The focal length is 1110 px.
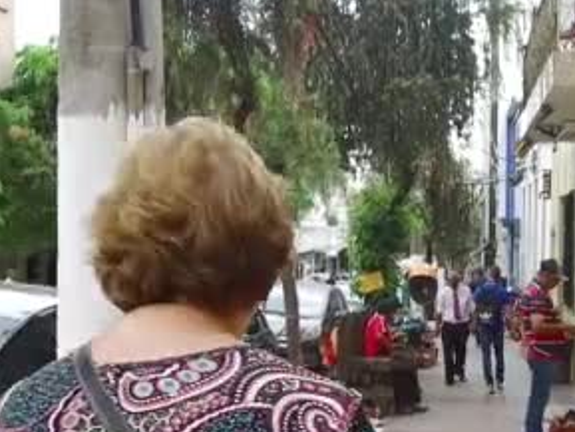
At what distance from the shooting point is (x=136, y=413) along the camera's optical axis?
1459 millimetres

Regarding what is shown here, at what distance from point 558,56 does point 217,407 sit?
8392 mm

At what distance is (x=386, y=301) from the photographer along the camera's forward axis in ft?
49.1

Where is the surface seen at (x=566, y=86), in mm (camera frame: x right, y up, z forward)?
(2366, 1099, 9351)

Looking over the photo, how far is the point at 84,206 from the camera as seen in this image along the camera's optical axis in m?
5.26

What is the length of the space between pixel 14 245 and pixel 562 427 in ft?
62.7

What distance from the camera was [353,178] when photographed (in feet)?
56.4

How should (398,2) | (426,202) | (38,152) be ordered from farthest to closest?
(38,152)
(426,202)
(398,2)

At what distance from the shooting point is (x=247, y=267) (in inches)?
64.5

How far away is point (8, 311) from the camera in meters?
7.29

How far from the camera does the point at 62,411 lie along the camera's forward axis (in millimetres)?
1495

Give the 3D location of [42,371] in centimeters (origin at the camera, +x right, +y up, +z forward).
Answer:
(-35, -22, 160)

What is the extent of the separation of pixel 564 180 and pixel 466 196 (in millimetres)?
1630

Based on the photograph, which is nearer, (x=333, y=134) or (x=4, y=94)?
(x=333, y=134)

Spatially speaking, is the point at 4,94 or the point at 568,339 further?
the point at 4,94

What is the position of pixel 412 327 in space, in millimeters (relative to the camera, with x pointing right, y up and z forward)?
(1907, -1695, 16745)

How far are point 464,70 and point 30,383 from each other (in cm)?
1333

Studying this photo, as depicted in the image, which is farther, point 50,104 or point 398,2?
point 50,104

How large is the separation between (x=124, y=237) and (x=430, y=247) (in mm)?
18692

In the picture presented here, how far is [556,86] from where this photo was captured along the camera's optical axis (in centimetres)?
936

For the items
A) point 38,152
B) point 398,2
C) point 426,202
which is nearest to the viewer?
point 398,2

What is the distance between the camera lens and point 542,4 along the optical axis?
12.6 metres

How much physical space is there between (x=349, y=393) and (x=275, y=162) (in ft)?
47.0
